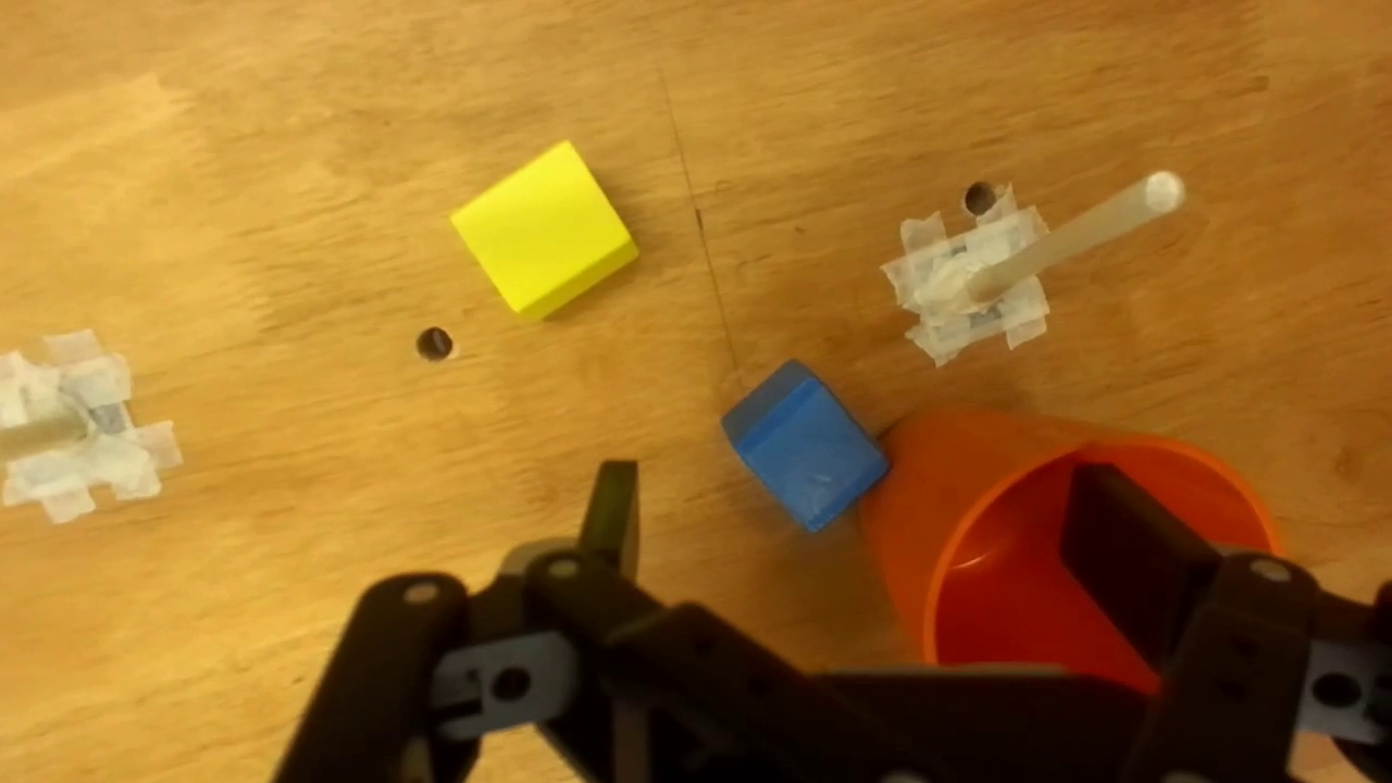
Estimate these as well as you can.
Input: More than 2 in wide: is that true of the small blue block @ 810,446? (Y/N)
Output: N
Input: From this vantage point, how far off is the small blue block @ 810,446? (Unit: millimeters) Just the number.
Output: 205
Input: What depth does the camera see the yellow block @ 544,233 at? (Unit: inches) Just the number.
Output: 7
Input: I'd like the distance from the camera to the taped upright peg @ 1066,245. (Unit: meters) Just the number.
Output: 0.17
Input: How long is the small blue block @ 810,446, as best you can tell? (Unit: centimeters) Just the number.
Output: 4
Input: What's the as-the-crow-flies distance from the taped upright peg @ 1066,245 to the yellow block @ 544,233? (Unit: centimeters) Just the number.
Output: 12
